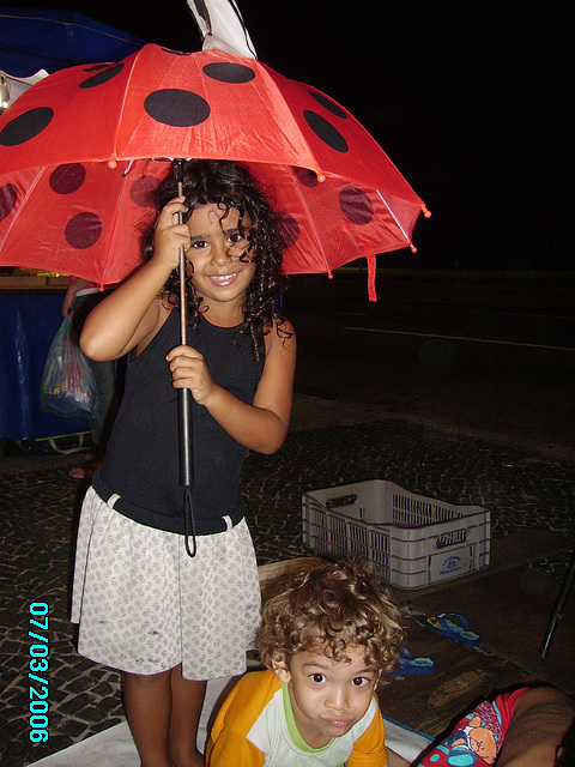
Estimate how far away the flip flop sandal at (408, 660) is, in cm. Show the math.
Edge pixels: (389, 672), (433, 672)
True size ≈ 18.1 cm
Apparent size = 433 - 389 = 44 px
Focal length ≈ 690 px
Distance from the camera = focal length × true size / apparent size = 690 × 18.1 / 44 = 283.8 cm
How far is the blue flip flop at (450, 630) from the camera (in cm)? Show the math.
Edge pixels: (411, 614), (480, 642)
True size ≈ 33.1 cm
Apparent size = √((480 - 411)² + (642 - 614)²) = 74 px
Distance from the camera = focal length × true size / apparent size = 690 × 33.1 / 74 = 308.6 cm
